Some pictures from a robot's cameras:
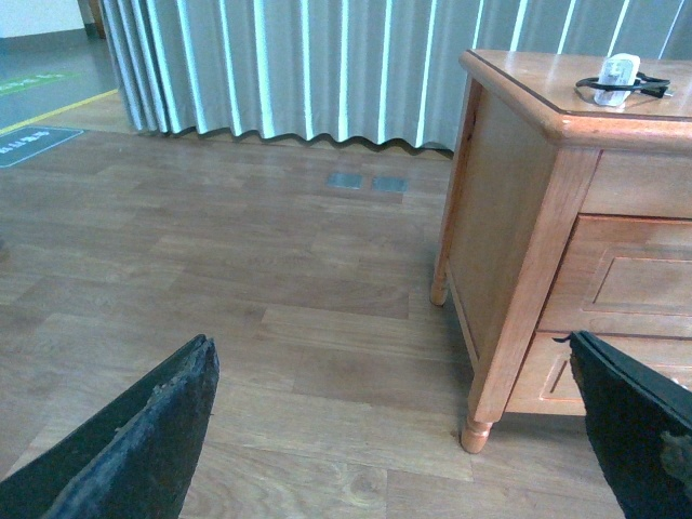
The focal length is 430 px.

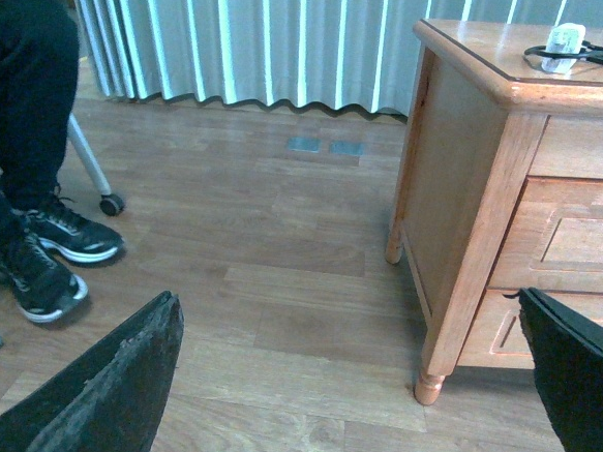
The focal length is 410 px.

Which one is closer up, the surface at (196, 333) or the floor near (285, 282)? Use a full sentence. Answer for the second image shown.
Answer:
When the surface at (196, 333) and the floor near (285, 282) are compared by distance to the camera, the closer is the surface at (196, 333).
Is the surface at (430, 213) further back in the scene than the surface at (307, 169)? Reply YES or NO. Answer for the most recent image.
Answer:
NO
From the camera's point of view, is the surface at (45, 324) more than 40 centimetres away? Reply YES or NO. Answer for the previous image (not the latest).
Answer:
YES
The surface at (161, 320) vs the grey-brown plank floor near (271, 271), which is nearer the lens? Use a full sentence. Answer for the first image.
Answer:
For the surface at (161, 320) versus the grey-brown plank floor near (271, 271), closer to the camera is the surface at (161, 320).
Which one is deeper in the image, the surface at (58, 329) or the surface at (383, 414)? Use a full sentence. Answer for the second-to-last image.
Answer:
Seen from the camera, of the surface at (383, 414) and the surface at (58, 329) the further one is the surface at (58, 329).
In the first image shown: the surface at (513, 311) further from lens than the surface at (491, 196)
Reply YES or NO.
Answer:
NO
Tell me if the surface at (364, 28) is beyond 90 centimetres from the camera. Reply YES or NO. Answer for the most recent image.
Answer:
YES
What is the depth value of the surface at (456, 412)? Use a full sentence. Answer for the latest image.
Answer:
The z-distance from the camera to the surface at (456, 412) is 65.0 centimetres.
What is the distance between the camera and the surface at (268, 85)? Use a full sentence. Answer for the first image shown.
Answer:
The surface at (268, 85) sits 176.5 centimetres from the camera.
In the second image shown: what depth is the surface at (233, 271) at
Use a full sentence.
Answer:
The distance between the lens and the surface at (233, 271) is 93.0 centimetres.
